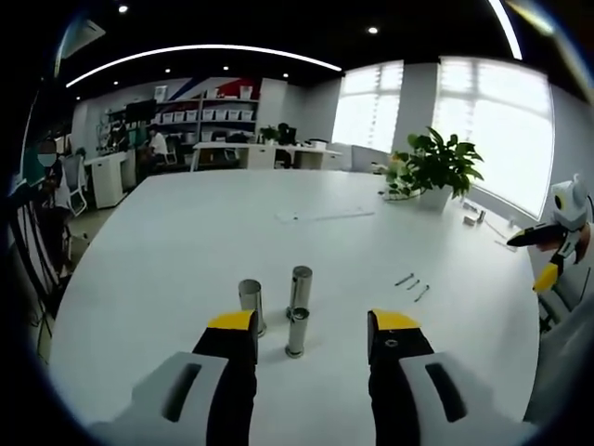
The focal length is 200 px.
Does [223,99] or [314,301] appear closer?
[314,301]

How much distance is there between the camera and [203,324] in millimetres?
169

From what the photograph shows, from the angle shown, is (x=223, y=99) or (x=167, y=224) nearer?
(x=167, y=224)

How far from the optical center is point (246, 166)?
279.4 cm

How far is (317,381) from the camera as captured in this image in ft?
0.45

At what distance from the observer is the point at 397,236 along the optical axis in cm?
44.0

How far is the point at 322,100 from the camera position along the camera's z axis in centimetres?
423.4

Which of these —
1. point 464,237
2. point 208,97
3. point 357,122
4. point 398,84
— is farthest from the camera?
point 208,97

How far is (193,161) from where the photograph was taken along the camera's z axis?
2.45m

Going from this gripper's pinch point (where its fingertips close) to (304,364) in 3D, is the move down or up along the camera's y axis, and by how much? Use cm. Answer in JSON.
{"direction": "down", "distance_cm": 7.1}

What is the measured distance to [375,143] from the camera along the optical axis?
3110 mm

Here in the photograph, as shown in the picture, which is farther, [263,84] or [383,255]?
[263,84]

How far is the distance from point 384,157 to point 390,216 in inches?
55.19

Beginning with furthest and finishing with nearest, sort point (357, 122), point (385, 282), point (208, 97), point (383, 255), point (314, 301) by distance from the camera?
point (208, 97), point (357, 122), point (383, 255), point (385, 282), point (314, 301)

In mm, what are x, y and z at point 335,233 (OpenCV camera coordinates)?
(54, 15, 409)

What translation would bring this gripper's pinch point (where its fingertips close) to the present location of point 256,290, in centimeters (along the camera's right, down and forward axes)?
(-4.8, -0.5, 3.8)

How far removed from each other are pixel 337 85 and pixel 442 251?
472.0 cm

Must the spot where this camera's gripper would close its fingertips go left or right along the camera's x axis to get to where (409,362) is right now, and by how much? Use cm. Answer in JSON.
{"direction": "right", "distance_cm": 3.5}

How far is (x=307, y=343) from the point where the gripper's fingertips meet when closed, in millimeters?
85

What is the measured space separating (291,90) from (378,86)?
9.479 feet

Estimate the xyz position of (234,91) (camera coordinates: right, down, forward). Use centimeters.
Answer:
(-200.8, -360.8, 405.9)

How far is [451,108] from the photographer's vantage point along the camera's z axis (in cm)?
172.2

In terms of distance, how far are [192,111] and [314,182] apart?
16.266 ft

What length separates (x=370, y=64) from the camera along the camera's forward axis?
8.920 ft

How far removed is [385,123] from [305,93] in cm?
328.4

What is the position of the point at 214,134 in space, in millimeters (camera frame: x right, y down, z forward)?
(-2426, -2366, 4216)

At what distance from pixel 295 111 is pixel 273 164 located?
10.543ft
